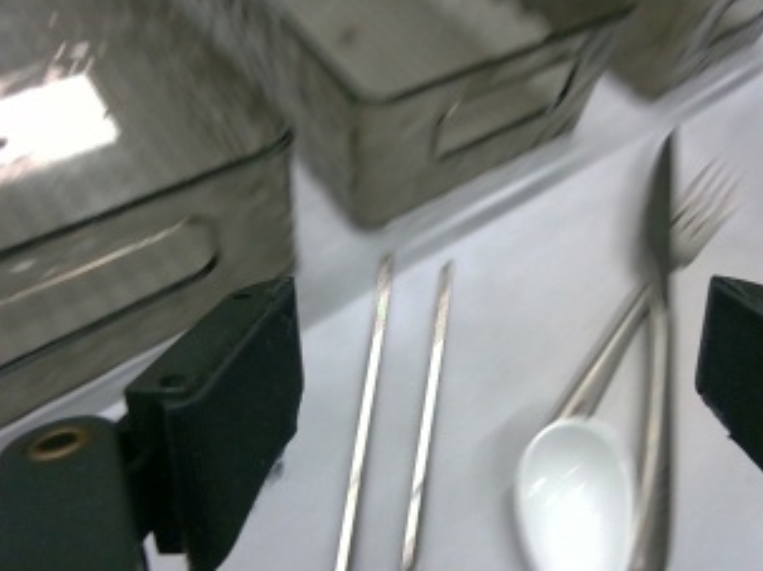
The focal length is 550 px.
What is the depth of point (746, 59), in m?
0.394
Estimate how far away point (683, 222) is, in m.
0.290
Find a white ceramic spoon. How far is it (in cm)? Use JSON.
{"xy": [575, 504], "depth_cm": 18.7}
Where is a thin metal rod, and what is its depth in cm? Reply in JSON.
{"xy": [381, 300], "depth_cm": 23.3}
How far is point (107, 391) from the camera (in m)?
0.192
